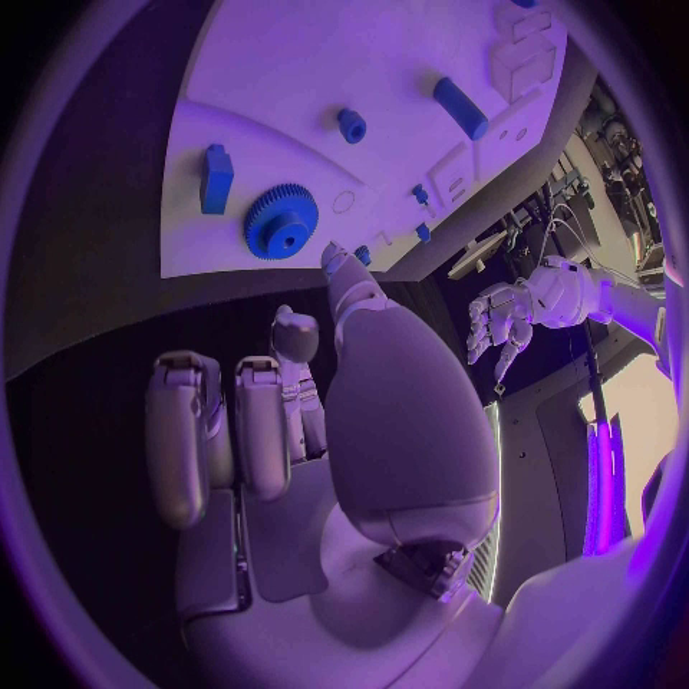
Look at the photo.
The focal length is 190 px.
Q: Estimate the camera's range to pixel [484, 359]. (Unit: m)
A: 2.261 meters
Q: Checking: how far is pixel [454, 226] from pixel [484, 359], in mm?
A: 2631 millimeters
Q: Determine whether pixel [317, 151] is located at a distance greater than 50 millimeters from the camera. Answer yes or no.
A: Yes
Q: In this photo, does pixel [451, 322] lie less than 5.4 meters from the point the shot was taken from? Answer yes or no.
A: Yes
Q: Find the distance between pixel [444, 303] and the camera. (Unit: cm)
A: 220.8 centimeters
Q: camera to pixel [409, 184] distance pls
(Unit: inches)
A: 7.0 inches
